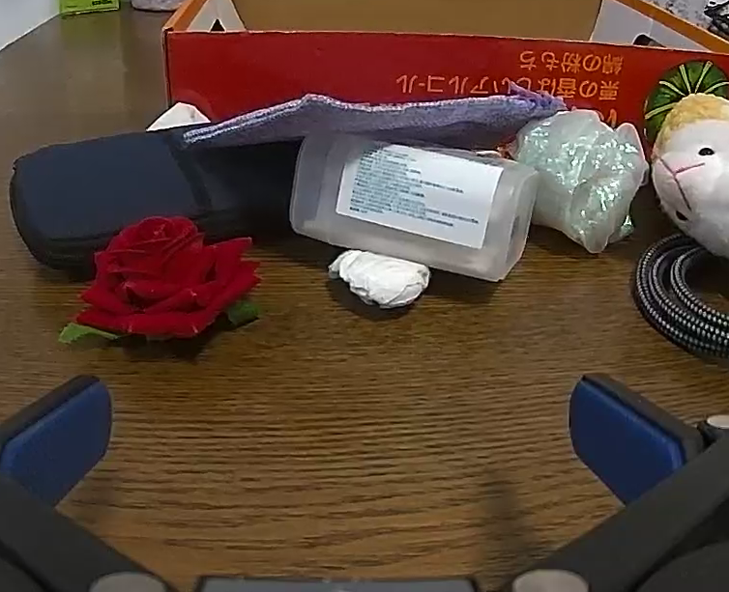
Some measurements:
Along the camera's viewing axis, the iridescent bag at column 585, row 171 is 29.0 cm out.
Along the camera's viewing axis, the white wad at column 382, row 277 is 25.6 cm out.
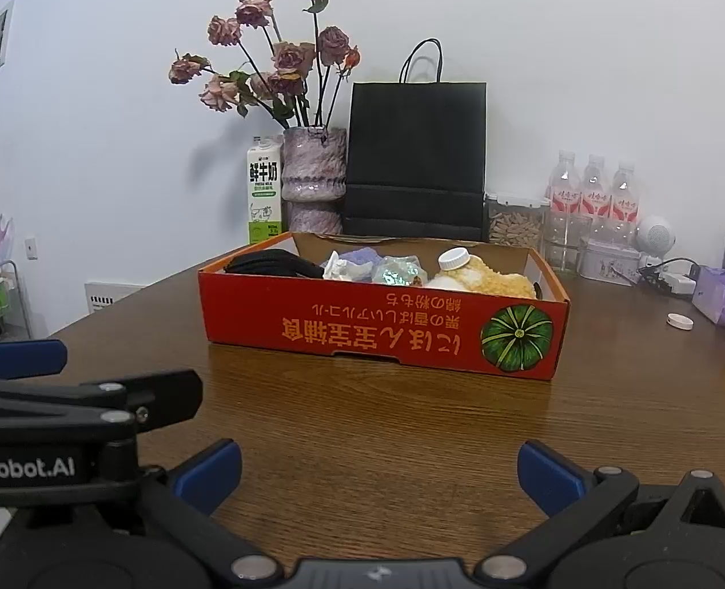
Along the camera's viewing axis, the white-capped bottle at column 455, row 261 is 39.2 cm out.
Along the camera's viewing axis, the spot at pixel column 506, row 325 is 32.6 cm out.
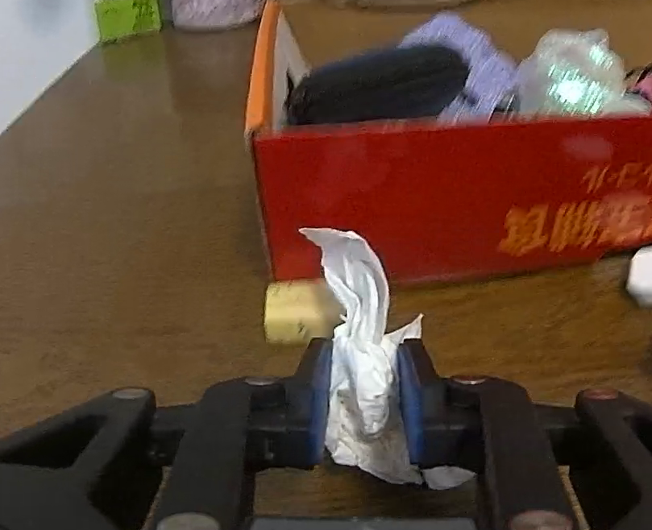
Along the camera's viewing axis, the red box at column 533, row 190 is 20.9 cm out.
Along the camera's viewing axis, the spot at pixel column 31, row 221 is 30.9 cm out.
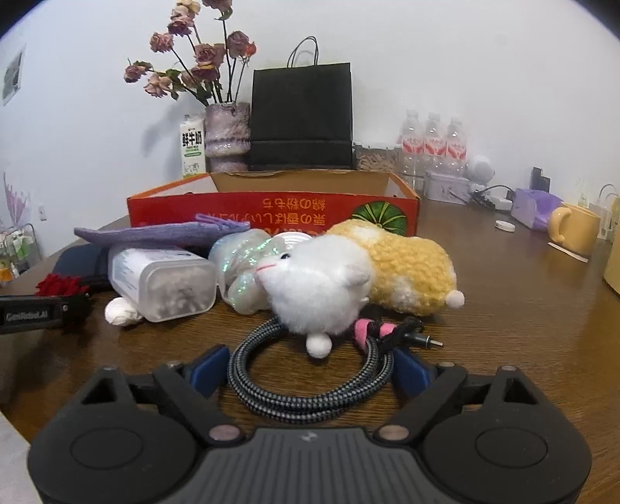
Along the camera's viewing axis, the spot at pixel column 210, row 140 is 68.2 cm out.
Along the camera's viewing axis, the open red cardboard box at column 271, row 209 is 27.1 cm out.
